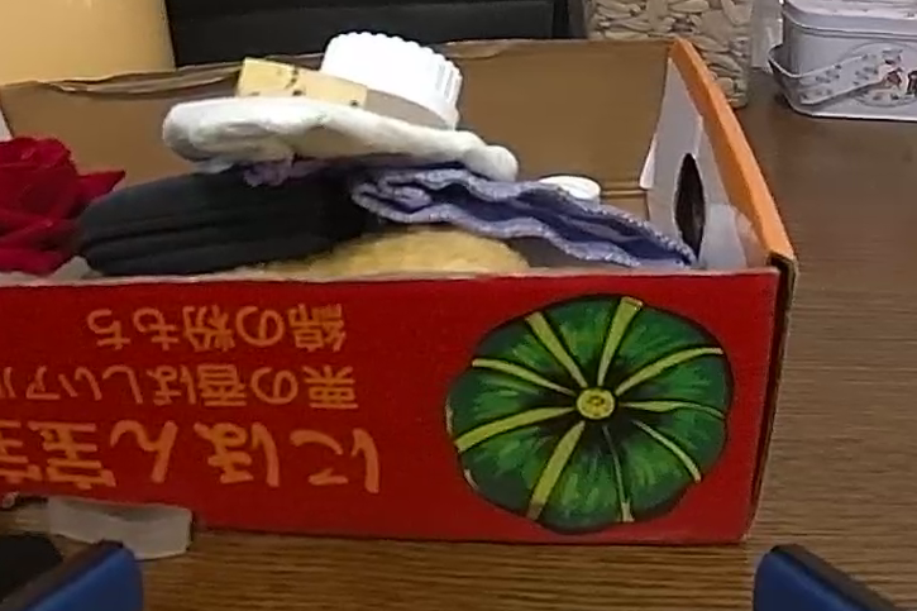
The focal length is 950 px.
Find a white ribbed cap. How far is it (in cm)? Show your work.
Position in the image: (401, 68)
Endpoints: (332, 40), (459, 97)
Apparent size = sqrt((459 - 332)^2 + (97 - 40)^2) = 139 px
Real size: about 3.7 cm
Depth = focal length * real size / apparent size = 950 * 3.7 / 139 = 25.3 cm
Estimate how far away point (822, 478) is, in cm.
22.7
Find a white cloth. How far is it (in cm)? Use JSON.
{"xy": [233, 125], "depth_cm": 18.7}
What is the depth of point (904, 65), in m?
0.485
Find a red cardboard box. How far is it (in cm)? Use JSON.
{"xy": [598, 400], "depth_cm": 19.1}
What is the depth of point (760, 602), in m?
0.130
